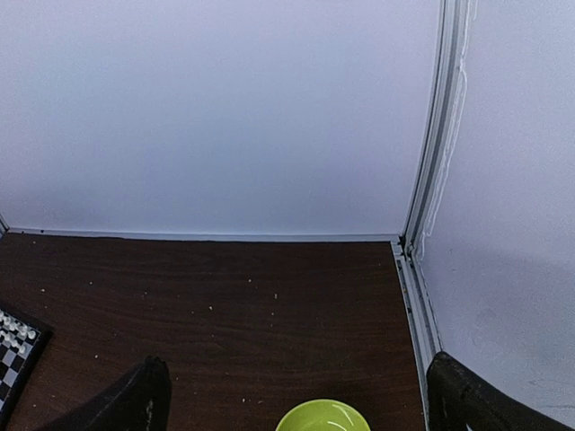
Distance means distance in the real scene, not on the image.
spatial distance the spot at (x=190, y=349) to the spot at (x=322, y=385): 8.1 inches
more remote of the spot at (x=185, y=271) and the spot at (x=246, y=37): the spot at (x=185, y=271)
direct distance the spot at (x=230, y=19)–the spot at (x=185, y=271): 17.6 inches
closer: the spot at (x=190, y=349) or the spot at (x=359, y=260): the spot at (x=190, y=349)
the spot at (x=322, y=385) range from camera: 14.9 inches
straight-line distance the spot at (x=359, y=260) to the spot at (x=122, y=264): 19.0 inches
